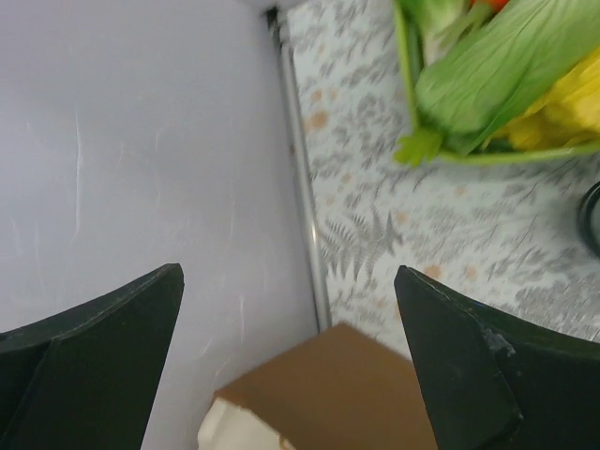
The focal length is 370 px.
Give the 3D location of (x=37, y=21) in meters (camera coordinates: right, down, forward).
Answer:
(-0.210, -0.170, 0.298)

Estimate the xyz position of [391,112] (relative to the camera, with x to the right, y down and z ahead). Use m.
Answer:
(0.134, -0.158, 0.498)

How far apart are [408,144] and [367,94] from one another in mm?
157

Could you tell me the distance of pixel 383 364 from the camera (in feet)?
1.495

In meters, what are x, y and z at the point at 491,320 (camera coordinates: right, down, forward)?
(0.048, 0.022, 0.088)

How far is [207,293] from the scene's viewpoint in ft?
1.340

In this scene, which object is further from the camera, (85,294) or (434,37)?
(434,37)

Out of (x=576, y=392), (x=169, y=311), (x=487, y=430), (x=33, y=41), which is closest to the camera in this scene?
(x=576, y=392)

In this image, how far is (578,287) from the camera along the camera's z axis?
0.390 m

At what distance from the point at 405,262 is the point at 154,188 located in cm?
32.4

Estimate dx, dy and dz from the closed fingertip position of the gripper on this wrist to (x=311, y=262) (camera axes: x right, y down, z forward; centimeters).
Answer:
(3.1, 3.5, 41.6)

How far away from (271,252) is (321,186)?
127 millimetres

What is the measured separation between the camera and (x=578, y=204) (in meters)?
0.390

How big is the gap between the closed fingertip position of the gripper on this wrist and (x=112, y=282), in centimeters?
23.1

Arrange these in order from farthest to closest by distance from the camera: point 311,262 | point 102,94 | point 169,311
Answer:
point 311,262 → point 102,94 → point 169,311

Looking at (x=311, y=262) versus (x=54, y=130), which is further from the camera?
(x=311, y=262)

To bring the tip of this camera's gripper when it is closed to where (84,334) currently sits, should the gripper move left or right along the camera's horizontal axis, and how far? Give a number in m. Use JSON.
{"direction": "left", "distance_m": 0.044}

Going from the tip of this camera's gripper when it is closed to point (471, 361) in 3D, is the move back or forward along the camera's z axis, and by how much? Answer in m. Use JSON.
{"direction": "back", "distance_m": 0.062}

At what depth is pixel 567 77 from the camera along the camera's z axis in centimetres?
30.4

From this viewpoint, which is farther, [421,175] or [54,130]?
[421,175]

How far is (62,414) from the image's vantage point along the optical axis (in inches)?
2.85

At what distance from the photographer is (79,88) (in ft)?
1.046

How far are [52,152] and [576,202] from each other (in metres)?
0.510

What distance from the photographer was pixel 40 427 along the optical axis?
6.8 cm

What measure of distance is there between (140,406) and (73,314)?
0.038m

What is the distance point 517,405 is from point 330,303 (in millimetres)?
482

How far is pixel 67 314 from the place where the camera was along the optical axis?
0.298 ft
